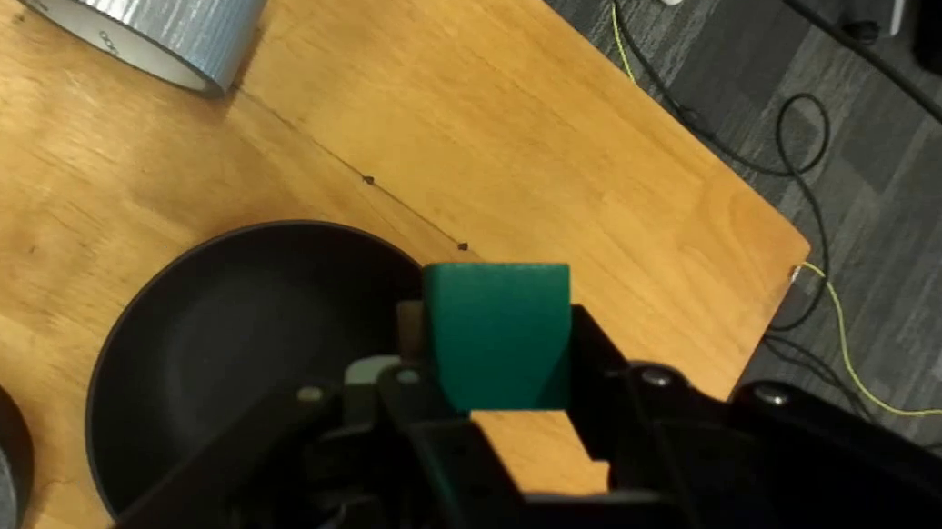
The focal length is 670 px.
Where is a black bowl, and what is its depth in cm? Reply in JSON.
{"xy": [264, 311], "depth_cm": 34.4}
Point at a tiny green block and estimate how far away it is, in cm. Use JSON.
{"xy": [494, 304], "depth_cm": 15.0}
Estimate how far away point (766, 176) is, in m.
1.60
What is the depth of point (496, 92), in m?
0.38
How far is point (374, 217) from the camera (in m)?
0.37
